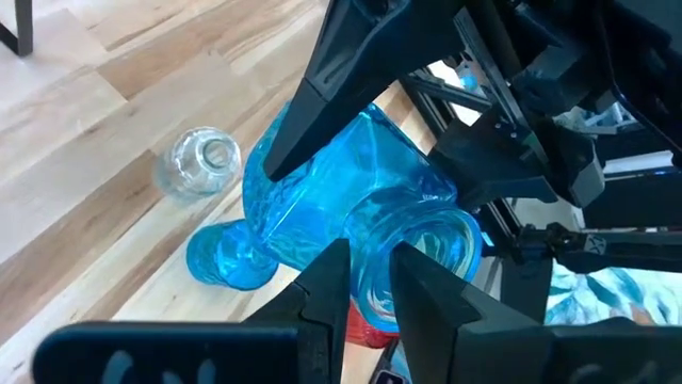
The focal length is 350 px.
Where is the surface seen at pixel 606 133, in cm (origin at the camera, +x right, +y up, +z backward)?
(39.4, 9.1, -51.0)

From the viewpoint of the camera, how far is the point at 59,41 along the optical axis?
0.997ft

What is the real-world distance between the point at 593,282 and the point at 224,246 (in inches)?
91.32

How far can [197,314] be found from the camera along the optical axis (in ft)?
1.139

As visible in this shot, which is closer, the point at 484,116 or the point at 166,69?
the point at 484,116

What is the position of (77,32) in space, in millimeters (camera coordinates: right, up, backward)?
(-244, 149, -313)

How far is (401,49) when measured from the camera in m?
0.102

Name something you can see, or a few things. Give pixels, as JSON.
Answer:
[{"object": "clear vase", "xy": [197, 165]}]

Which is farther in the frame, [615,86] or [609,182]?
[609,182]

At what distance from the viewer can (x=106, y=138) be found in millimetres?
317

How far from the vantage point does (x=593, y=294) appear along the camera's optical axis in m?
1.932

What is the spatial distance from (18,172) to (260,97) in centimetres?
24.4

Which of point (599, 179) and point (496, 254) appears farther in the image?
point (496, 254)

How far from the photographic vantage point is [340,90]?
10.9 cm

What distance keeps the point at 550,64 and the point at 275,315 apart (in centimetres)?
11.2

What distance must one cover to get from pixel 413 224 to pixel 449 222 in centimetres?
1.2

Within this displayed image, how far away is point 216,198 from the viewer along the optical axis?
0.376m

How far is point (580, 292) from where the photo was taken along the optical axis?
6.504ft
